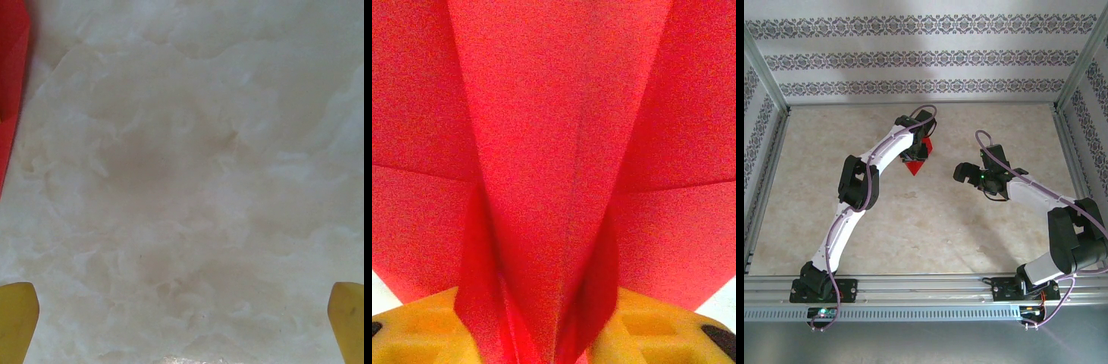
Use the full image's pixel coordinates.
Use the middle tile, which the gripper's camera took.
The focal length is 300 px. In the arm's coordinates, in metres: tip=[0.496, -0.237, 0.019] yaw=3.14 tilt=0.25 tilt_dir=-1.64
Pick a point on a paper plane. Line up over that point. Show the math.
Paper plane: at (551, 151)
Spot straight below the gripper: (541, 293)
Gap right in the image ≈ 0.002 m
Gap up in the image ≈ 0.047 m
Image right, in the arm's axes = (cos(yaw), sin(yaw)) = (cos(3.14), sin(3.14)) = (-1.000, 0.002)
Image up, in the arm's axes = (-sin(yaw), cos(yaw)) = (-0.002, -1.000)
Move = gap right * image right + gap up * image up = 0.002 * (-1.000, 0.002) + 0.047 * (-0.002, -1.000) = (-0.002, -0.047) m
Target = tip + move = (0.496, -0.237) + (-0.002, -0.047) = (0.494, -0.284) m
Distance to move = sqrt((-0.002)^2 + (-0.047)^2) = 0.047 m
Already lined up (within 0.02 m)? 0.047 >= 0.02, so no
